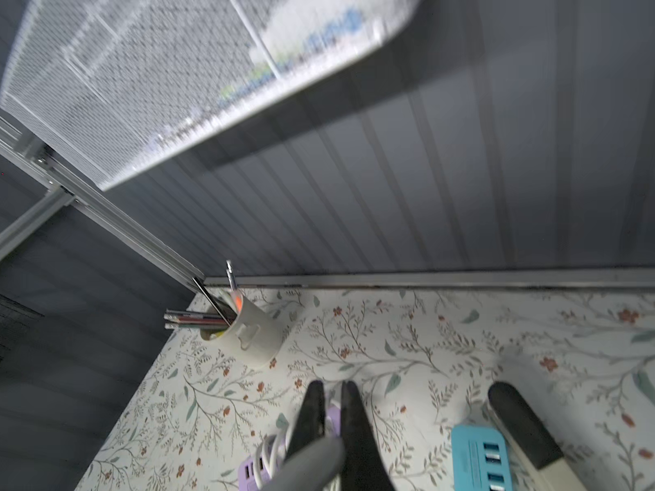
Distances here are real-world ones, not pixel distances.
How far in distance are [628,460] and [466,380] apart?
0.440 ft

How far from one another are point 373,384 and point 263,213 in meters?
0.317

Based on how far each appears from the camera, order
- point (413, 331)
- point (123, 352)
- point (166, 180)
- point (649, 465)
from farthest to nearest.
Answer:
point (123, 352) → point (166, 180) → point (413, 331) → point (649, 465)

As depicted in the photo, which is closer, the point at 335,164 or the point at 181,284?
the point at 335,164

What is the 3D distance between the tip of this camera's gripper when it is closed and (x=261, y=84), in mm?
159

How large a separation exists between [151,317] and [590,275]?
0.925m

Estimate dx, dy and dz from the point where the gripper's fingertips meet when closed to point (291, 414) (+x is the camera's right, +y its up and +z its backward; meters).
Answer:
(-0.057, -0.189, -0.326)

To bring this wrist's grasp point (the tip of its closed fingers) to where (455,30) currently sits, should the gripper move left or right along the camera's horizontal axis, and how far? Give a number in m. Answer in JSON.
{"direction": "right", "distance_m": 0.097}

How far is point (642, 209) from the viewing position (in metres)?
0.261

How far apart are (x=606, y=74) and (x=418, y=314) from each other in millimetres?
309

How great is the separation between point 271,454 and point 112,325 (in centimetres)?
59.1

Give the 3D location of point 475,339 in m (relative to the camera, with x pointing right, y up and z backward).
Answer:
(0.189, -0.112, -0.346)

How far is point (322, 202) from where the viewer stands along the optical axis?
418mm

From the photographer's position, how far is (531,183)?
0.280m

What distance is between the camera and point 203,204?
0.543 meters

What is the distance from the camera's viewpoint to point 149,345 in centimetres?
76.1

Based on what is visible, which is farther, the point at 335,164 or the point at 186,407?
the point at 186,407

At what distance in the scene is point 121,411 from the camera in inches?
27.62

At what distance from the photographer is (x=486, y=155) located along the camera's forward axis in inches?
10.78

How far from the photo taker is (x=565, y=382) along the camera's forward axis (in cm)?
27.7

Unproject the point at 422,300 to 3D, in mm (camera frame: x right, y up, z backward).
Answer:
(145, -78, -416)

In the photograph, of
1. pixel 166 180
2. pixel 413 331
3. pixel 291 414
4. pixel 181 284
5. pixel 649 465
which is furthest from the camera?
pixel 181 284

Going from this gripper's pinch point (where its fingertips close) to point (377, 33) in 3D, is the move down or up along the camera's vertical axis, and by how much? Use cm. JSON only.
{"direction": "up", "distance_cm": 13.8}

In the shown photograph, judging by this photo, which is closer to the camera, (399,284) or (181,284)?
(399,284)

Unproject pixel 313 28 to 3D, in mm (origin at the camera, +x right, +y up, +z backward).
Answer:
(-7, 103, -139)

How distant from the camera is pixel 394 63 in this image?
24.2 cm

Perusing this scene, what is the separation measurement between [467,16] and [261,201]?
0.358 meters
